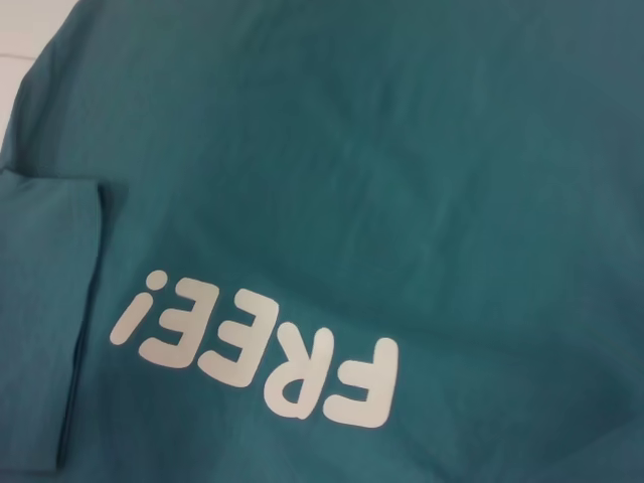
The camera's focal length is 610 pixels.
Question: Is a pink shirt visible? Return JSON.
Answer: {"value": false}

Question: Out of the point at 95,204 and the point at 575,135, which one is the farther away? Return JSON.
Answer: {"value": "point at 95,204"}

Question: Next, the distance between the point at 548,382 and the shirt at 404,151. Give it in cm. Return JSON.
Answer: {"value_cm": 15.7}

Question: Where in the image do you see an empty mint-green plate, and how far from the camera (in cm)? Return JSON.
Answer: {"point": null, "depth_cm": null}

